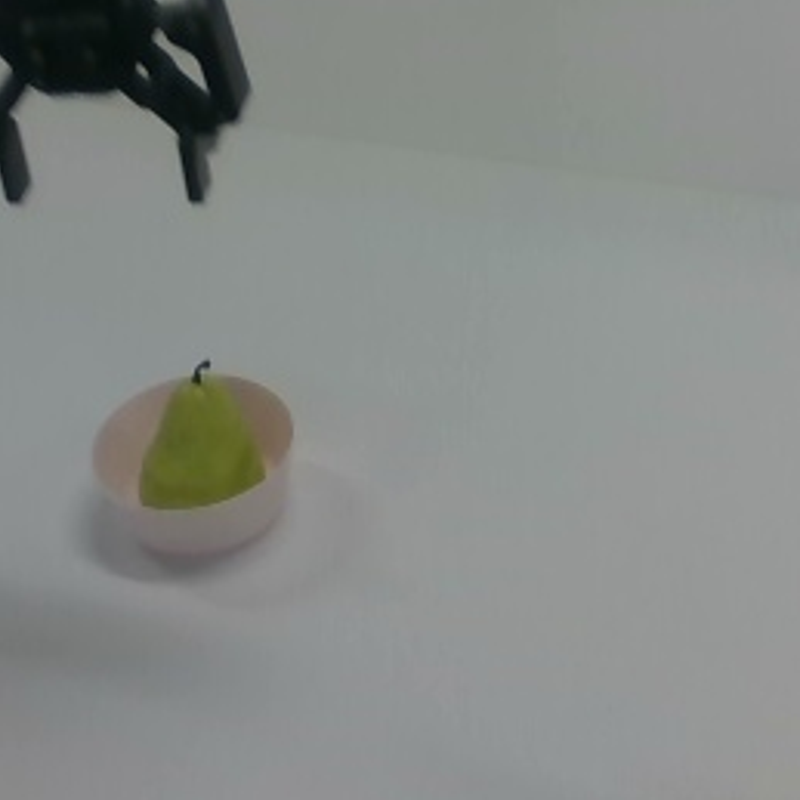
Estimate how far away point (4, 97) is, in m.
0.867
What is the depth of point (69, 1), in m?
0.810
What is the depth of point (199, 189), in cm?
88.4
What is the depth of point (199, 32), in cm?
83.0
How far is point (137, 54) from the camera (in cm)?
84.7
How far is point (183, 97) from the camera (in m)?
0.876
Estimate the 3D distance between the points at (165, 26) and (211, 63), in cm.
2.7
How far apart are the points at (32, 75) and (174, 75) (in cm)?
6.5
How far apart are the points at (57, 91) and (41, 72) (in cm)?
1.1
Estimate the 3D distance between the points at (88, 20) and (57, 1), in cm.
3.4
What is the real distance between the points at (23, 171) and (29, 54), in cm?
8.8
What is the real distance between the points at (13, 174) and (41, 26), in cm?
9.0
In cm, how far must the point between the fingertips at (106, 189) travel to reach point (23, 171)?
4.4
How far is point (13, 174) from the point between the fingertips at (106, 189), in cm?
4.5
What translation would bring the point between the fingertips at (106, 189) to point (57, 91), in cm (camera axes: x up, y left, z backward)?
4.5, 2.0, 4.1
